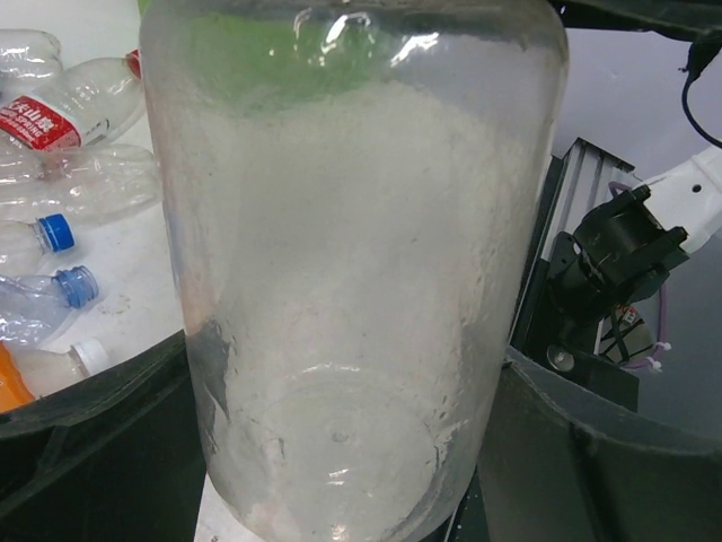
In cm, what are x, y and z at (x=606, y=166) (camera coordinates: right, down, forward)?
(36.1, -15.3, 71.7)

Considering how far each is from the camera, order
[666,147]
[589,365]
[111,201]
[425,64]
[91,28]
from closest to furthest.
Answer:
[425,64] < [111,201] < [589,365] < [91,28] < [666,147]

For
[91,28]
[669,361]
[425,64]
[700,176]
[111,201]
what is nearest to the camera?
[425,64]

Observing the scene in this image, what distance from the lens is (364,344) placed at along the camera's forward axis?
0.293ft

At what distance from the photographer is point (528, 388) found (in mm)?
92

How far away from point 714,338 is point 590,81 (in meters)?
0.368

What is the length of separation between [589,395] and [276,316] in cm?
6.0

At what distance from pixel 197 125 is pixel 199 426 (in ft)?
0.229

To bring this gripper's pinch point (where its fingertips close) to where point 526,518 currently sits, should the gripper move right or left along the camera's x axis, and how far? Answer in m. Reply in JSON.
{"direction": "right", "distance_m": 0.037}

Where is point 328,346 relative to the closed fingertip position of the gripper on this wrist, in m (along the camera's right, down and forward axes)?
(0.000, -0.005, -0.060)

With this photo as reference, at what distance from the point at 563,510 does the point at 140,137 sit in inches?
21.77

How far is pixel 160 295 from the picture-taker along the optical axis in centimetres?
42.7

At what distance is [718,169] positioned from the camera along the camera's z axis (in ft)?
1.275

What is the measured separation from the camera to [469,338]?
0.313 ft

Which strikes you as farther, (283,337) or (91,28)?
(91,28)

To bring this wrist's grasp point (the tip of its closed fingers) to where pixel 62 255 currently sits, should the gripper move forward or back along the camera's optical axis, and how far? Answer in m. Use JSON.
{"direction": "forward", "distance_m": 0.276}

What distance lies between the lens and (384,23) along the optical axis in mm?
72

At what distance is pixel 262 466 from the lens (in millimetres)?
98

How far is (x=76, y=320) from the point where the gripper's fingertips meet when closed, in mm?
338

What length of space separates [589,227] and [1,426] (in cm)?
46.3

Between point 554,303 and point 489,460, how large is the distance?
445mm

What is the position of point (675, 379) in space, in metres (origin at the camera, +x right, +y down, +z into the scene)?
(0.340, 0.118, 0.523)

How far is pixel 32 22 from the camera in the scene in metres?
0.581

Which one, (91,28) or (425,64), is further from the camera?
(91,28)

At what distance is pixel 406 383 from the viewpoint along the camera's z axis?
9.3 centimetres

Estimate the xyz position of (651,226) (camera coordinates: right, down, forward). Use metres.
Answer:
(0.246, -0.038, 0.412)

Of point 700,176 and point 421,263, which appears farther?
point 700,176
